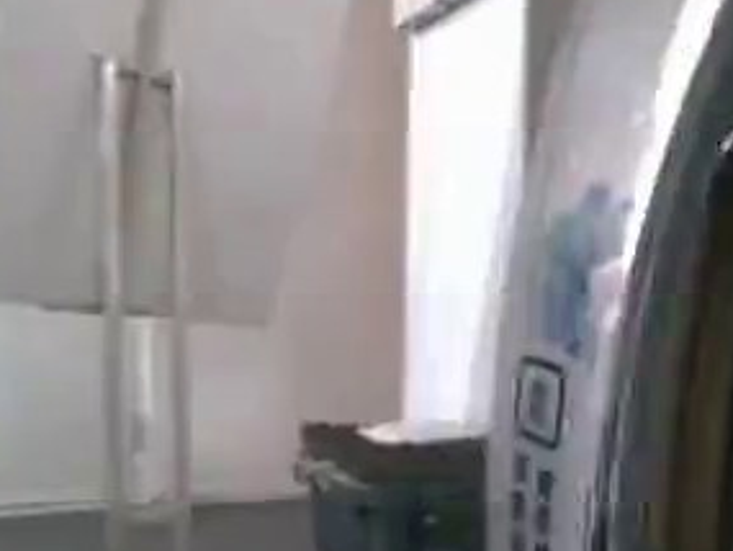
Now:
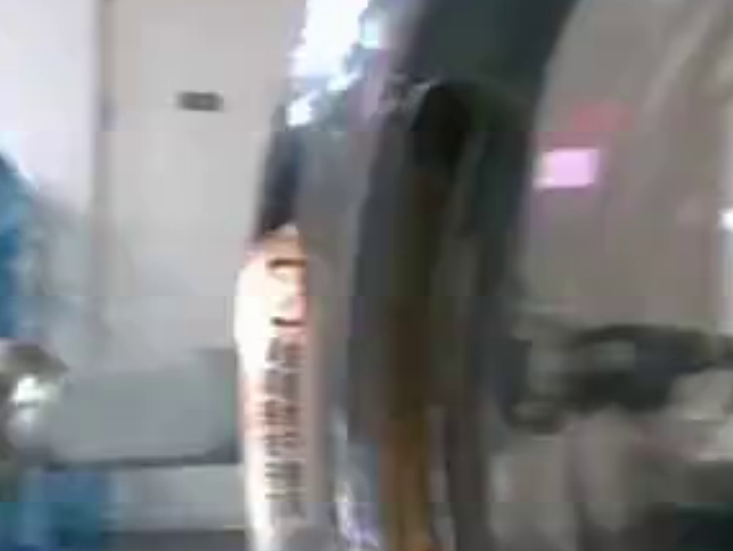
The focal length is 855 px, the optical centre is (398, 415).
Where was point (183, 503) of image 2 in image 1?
out of view
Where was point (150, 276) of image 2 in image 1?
out of view
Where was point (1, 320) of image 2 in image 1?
out of view
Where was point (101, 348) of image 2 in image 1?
out of view
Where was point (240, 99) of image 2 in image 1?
out of view
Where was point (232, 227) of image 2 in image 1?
out of view
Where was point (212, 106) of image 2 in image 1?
out of view
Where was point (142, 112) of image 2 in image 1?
out of view
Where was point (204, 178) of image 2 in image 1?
out of view
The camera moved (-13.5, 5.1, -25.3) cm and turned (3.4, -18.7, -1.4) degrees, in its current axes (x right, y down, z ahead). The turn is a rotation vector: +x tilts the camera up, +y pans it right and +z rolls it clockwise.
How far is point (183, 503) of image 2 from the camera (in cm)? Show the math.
Same point in image 1: out of view, so can't triangulate
Estimated depth ~ 302.5 cm
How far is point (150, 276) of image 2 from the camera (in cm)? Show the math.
Same point in image 1: out of view, so can't triangulate
Estimated depth ~ 296.4 cm
